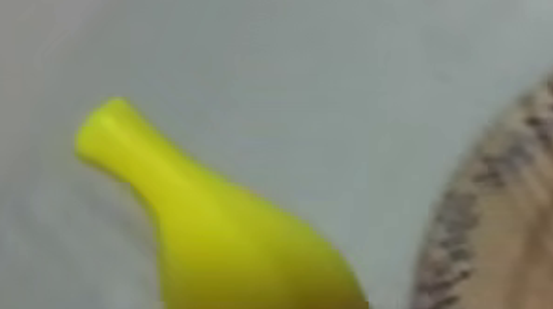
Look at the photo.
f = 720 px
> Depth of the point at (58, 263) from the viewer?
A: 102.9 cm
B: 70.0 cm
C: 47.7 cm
C
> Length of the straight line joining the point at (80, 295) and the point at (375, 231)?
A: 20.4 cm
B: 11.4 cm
A
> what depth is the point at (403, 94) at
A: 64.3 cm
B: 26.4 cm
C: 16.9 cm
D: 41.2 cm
D
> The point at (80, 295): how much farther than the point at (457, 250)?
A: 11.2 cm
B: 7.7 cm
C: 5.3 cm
B
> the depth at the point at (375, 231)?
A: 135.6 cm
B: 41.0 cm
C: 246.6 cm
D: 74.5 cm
B
